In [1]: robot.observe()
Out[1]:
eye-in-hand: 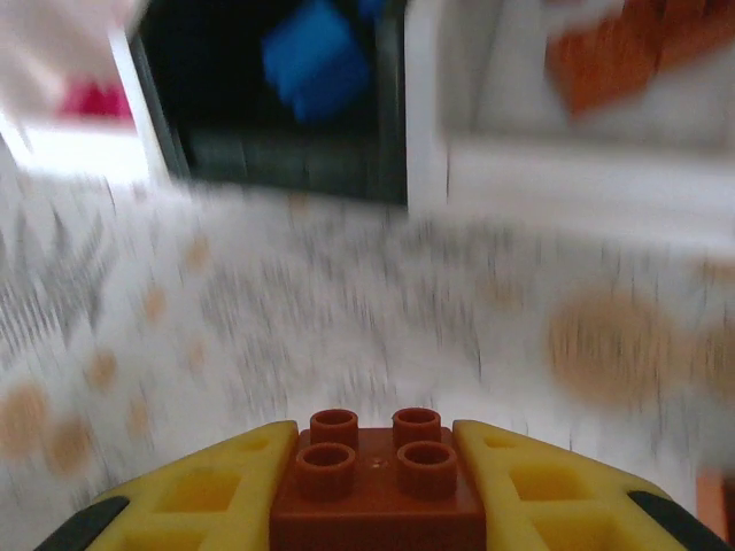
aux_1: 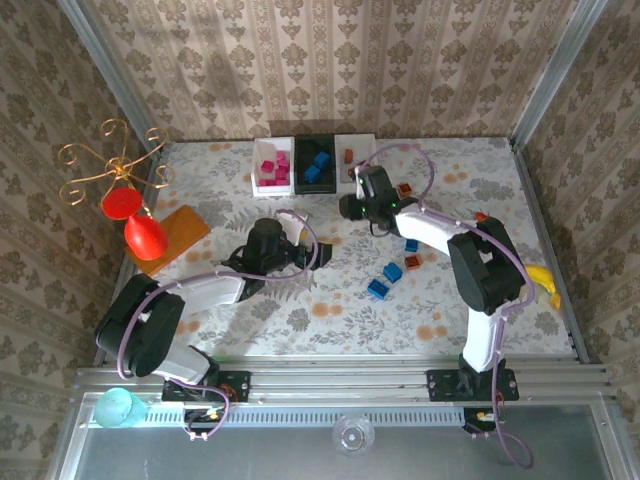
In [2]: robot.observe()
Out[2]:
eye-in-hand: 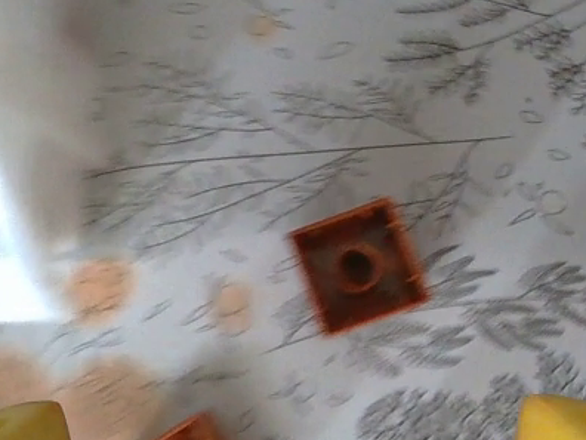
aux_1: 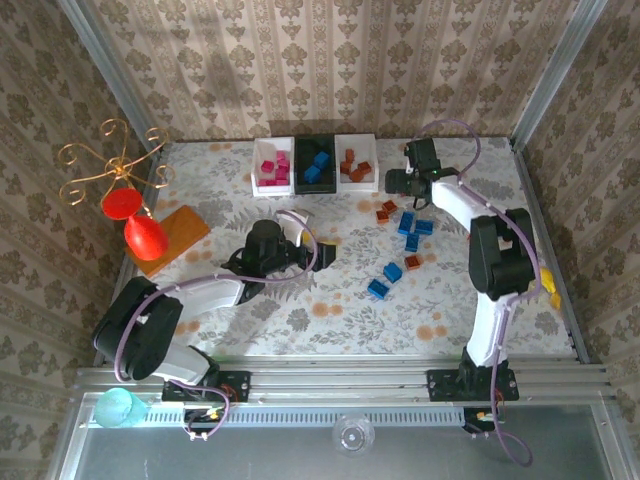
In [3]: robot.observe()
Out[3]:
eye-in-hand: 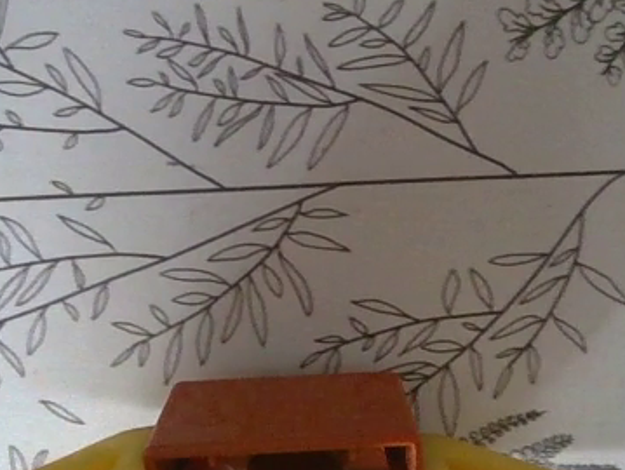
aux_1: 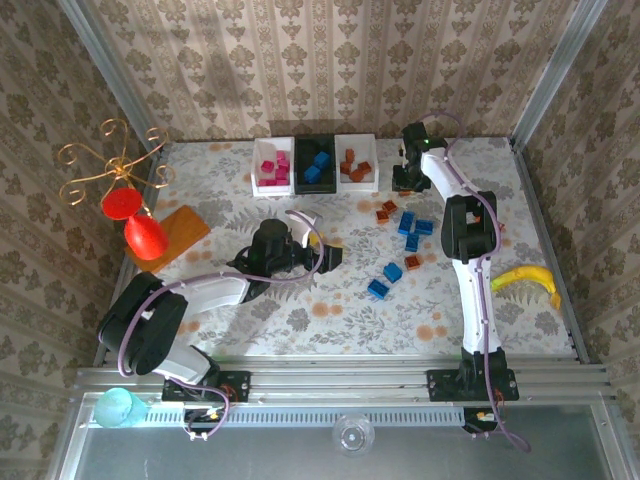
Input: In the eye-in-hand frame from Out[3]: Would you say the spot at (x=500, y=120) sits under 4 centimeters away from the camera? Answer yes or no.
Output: no
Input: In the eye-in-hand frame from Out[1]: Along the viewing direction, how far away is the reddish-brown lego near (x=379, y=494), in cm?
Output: 7.2
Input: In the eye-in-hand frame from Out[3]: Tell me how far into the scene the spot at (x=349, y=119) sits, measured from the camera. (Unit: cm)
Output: 9.4
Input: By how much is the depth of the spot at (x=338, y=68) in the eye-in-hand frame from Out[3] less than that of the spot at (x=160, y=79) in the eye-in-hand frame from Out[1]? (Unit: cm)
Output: 9.8
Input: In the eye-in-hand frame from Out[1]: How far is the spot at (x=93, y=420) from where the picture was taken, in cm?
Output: 22.4
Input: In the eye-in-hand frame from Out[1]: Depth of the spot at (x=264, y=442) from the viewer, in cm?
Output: 8.1
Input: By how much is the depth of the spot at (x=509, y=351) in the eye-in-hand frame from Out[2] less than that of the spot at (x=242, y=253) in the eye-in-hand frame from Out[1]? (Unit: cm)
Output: 5.2
